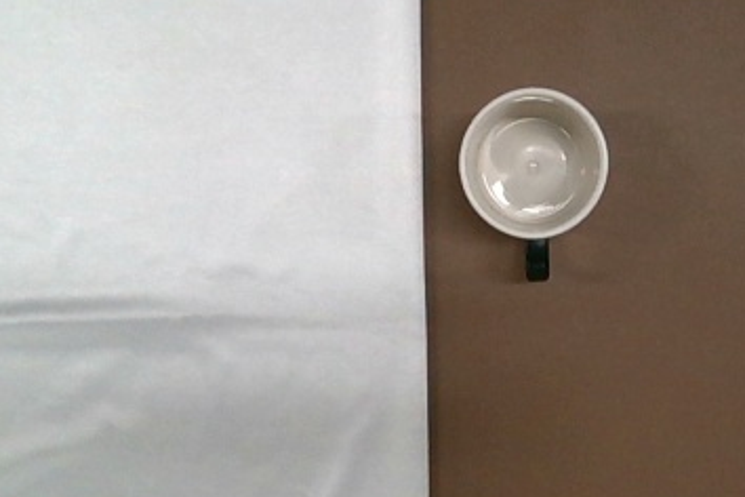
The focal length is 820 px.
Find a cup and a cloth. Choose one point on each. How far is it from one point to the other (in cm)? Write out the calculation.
Cup: pixel (533, 148), depth ≈ 60.1 cm
Cloth: pixel (121, 327), depth ≈ 63.3 cm
Gap in the image plane ≈ 34.7 cm
Depth gap = 63.3 - 60.1 = 3.2 cm
Total distance = sqrt(gap in the image plane^2 + depth gap^2) = sqrt(34.7^2 + 3.2^2) = 34.8 cm
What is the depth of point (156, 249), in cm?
62.5
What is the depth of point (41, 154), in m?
0.621
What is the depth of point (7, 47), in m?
0.613
